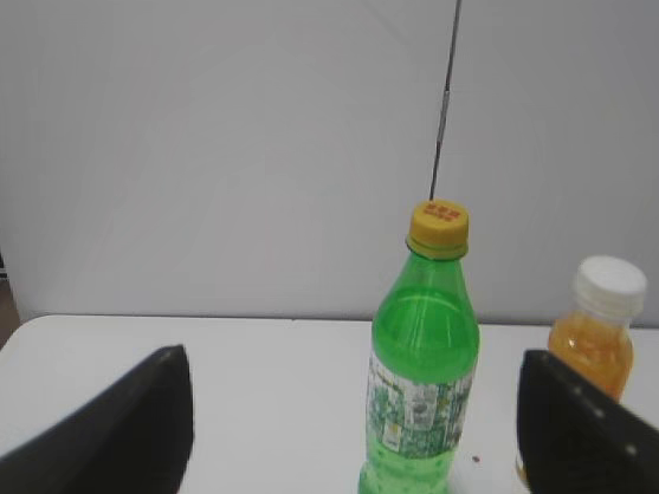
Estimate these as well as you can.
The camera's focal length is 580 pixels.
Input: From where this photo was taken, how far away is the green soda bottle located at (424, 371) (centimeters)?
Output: ~29.3 cm
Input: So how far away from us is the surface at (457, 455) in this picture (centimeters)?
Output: ~47.2 cm
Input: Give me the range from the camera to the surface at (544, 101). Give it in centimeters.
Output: ~50.1 cm
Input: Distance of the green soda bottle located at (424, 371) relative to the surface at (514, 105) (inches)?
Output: ~11.9 in
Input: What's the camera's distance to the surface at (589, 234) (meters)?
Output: ~0.568 m
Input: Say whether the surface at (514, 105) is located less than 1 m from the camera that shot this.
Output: yes
